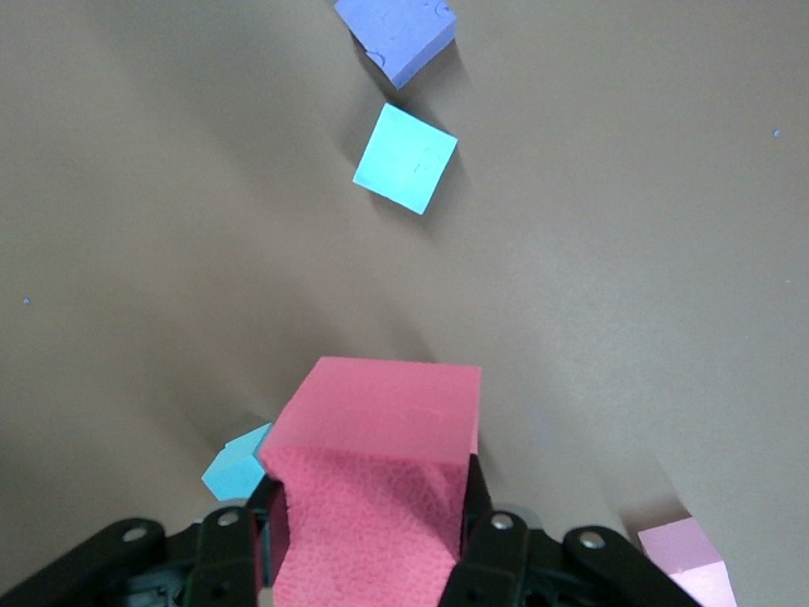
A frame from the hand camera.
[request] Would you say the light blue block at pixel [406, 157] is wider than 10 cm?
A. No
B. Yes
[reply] A
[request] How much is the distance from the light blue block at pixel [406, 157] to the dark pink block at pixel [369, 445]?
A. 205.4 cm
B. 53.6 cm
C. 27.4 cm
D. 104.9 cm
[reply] C
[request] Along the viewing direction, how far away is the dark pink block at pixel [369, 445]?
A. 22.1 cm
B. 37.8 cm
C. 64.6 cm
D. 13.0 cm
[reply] D
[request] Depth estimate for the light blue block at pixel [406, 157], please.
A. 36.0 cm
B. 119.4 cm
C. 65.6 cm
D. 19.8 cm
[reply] A
